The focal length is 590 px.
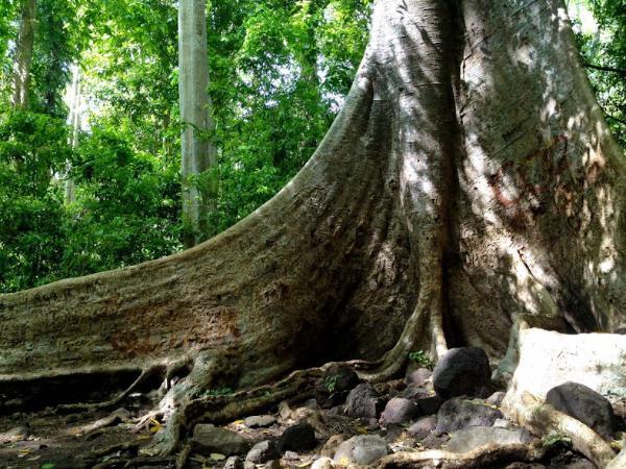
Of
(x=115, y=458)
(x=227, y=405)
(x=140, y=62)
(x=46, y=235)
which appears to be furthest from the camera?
(x=140, y=62)

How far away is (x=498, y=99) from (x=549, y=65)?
46 centimetres

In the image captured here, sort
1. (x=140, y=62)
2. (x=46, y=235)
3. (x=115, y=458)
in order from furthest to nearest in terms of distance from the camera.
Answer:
(x=140, y=62), (x=46, y=235), (x=115, y=458)

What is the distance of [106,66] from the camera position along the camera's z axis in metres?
16.2

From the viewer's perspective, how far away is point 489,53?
4.89m

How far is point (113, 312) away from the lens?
14.6 ft

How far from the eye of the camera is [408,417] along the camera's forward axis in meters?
3.39

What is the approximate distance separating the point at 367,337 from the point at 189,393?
1593 mm

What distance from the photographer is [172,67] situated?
45.8 feet

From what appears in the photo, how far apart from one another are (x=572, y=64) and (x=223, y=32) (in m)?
10.4

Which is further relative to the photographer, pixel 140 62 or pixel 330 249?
pixel 140 62

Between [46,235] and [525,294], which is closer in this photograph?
[525,294]

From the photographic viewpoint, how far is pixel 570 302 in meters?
4.11

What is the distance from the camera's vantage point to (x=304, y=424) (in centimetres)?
309

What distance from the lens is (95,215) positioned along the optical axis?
7.56 meters

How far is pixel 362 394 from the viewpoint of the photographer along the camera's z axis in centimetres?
369

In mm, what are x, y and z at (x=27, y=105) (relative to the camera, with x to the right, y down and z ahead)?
(-6227, -2812, 12797)

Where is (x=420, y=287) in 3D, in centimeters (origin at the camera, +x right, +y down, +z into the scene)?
(84, 41, 456)

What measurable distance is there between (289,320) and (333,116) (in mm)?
4350

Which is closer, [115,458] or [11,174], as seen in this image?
[115,458]

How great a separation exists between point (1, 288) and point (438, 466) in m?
6.29

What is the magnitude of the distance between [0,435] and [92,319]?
0.99m

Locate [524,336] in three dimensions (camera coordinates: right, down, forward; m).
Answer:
(1.24, 0.60, 3.43)
